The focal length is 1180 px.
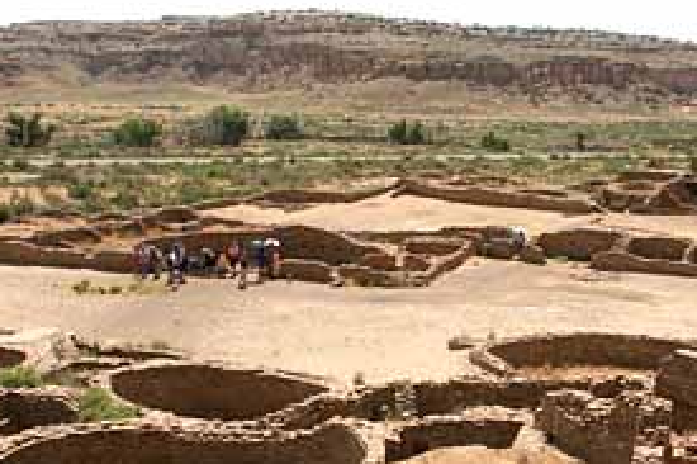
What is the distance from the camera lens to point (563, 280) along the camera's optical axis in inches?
1136

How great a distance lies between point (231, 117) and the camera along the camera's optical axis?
244ft

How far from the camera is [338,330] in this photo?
22.8m

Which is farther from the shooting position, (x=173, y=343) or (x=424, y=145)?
(x=424, y=145)

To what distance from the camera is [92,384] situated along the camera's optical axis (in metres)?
16.3

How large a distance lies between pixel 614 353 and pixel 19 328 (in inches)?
447

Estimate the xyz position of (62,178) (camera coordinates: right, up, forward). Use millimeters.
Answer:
(-11767, 2148, 50715)

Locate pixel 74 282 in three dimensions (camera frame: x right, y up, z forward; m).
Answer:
(-6.51, -1.25, 29.13)

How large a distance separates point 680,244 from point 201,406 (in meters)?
18.7

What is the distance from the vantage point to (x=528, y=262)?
105ft

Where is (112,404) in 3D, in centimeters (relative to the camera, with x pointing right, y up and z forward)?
(-291, -216, 1498)

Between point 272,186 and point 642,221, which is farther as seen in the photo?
point 272,186

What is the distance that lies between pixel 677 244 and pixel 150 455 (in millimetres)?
21733

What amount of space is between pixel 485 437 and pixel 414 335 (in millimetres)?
9880

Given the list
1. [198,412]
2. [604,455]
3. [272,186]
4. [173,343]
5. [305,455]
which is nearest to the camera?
[604,455]

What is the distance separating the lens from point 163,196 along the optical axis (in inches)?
1773

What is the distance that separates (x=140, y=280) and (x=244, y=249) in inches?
117

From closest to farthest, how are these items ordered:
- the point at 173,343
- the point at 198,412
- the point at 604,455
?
the point at 604,455 < the point at 198,412 < the point at 173,343

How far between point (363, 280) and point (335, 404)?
14254mm

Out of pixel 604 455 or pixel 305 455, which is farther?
pixel 305 455

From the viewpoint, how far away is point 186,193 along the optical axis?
149 ft

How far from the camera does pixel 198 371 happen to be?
1663 cm

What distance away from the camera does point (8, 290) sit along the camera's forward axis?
2790 cm
